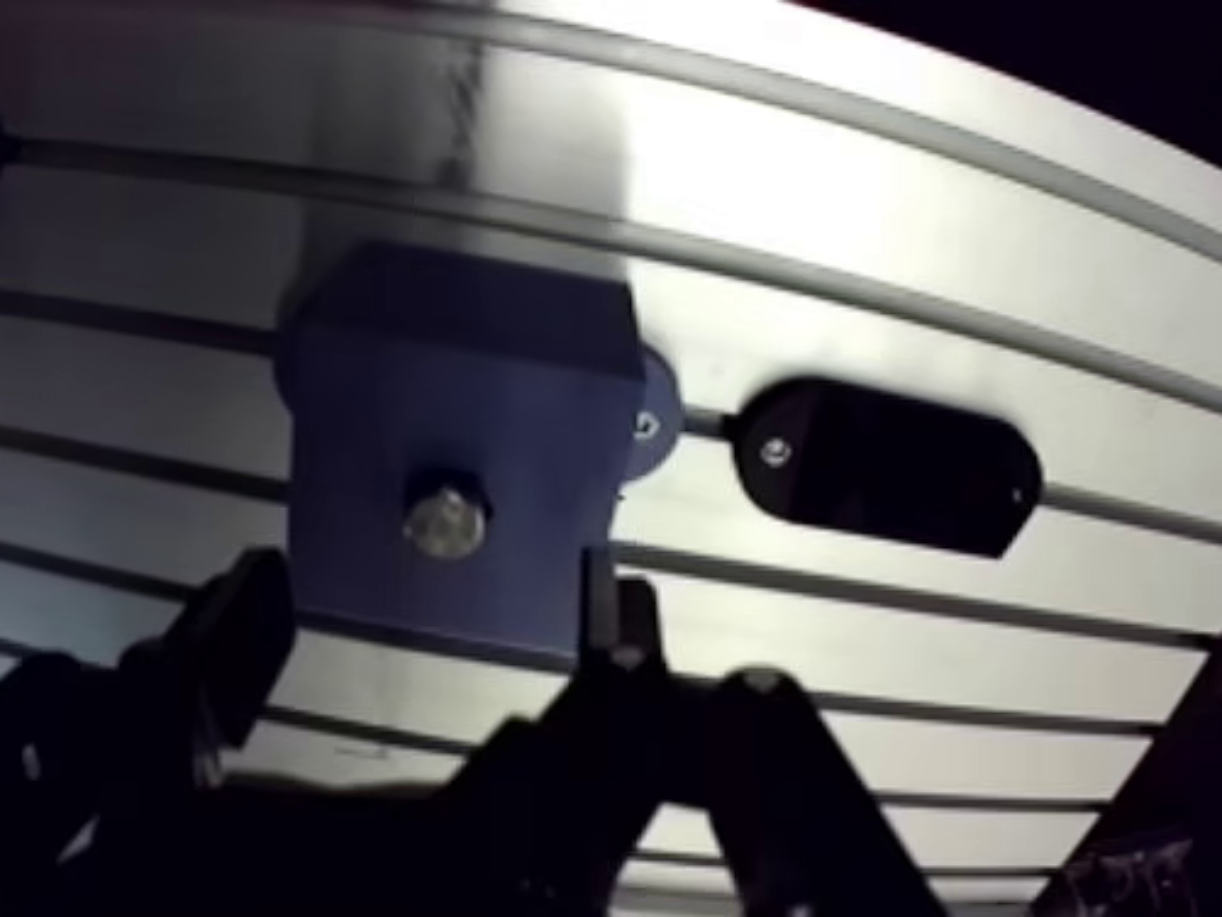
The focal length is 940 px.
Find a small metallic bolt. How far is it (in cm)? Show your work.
Pixel: (445, 528)
Edges: (414, 506), (479, 545)
Size in the image = √((479 − 414)² + (545 − 506)²) = 76 px
Actual size ≈ 1.7 cm
Depth = focal length × actual size / size in the image = 940 × 1.7 / 76 = 21.0 cm
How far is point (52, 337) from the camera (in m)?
0.258
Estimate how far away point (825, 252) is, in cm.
25.1
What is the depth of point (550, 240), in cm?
24.9
